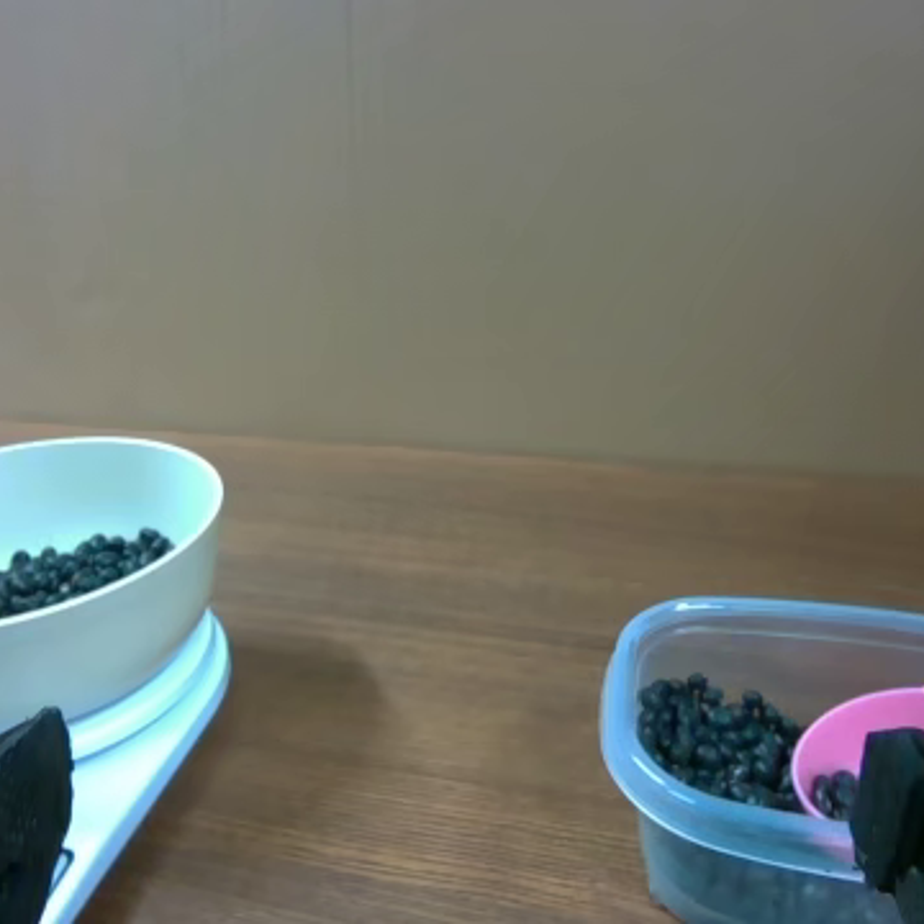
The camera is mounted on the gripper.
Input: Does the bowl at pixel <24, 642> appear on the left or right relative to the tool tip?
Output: left
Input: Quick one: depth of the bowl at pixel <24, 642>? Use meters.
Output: around 0.279m
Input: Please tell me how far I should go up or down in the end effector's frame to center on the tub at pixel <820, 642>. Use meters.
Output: 0.127m down
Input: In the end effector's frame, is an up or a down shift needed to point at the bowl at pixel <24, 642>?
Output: down
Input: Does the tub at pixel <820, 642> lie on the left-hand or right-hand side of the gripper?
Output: right
